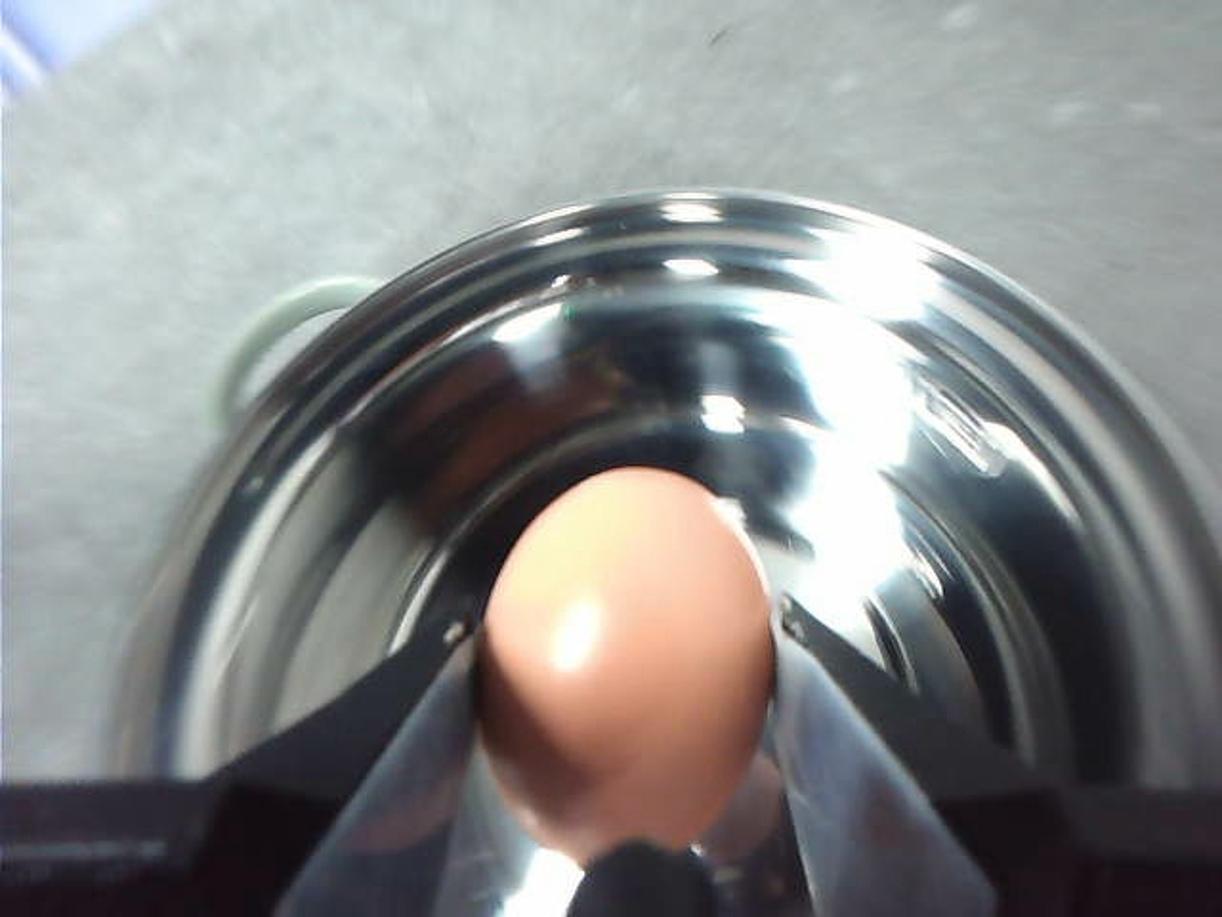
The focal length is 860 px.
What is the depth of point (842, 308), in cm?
21.1
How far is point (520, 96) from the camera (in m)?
0.46
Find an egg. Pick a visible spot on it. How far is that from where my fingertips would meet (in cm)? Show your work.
Where the fingertips would meet: pixel (625, 621), depth: about 13.4 cm
Egg: pixel (625, 644), depth: about 10.6 cm
Ahead = object depth - fingertip depth = 10.6 - 13.4 = -2.8 cm
Right of the fingertips: about 0.0 cm
Down from the fingertips: about -0.2 cm
Distance = sqrt(ahead^2 + right^2 + down^2) = sqrt((-2.8)^2 + 0.0^2 + (-0.2)^2) = 2.8 cm
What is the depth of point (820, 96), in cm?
42.2
